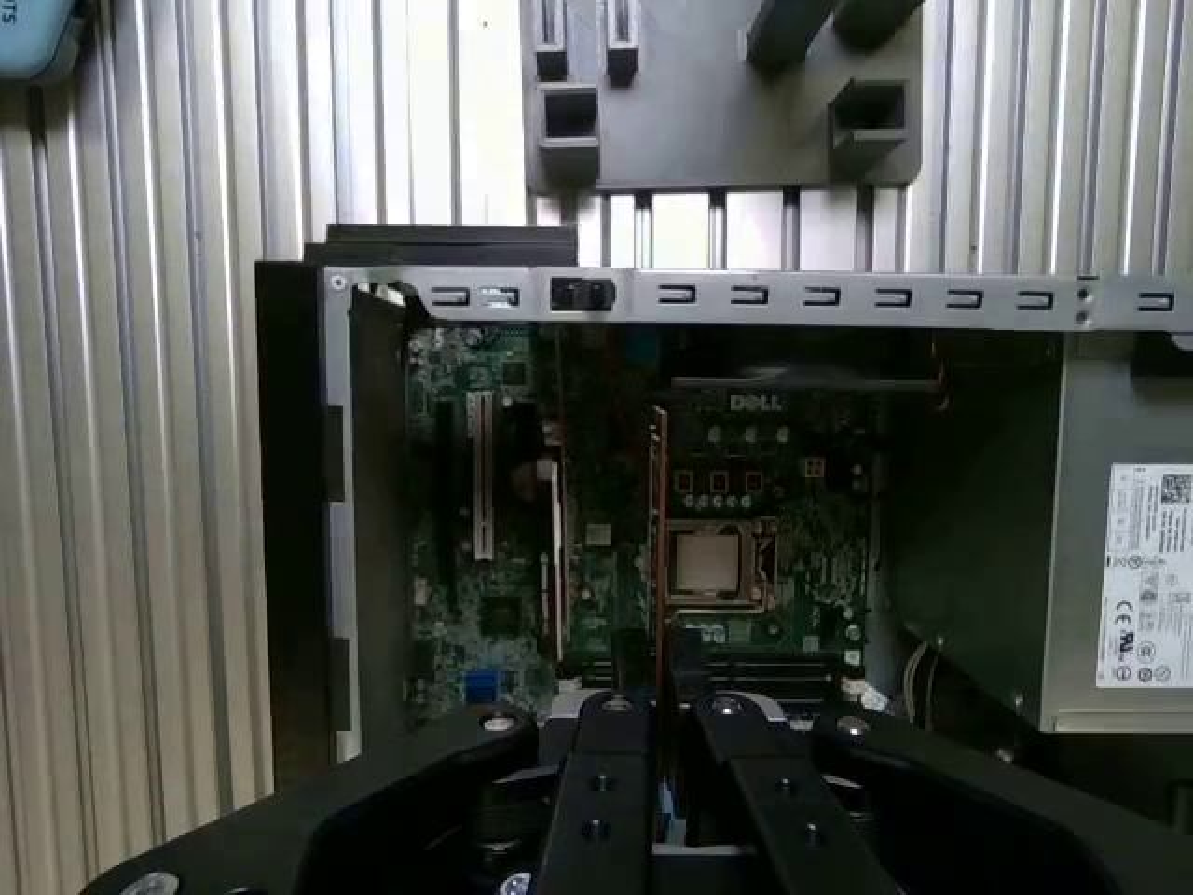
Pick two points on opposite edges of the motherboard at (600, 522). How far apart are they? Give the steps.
Real span ≈ 24.4 cm
Edges: (412, 522), (871, 522)
Span in the image = 871 − 412 = 459 px
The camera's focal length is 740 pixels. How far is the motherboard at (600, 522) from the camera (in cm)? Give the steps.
Depth = focal length × real span ÷ span in the image = 740 × 24.4 ÷ 459 = 39.3 cm
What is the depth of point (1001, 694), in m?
0.279
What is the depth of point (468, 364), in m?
0.383
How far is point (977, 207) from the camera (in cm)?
38.4
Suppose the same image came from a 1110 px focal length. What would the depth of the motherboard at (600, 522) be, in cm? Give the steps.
Depth = focal length × real span ÷ span in the image = 1110 × 24.4 ÷ 459 = 59.0 cm
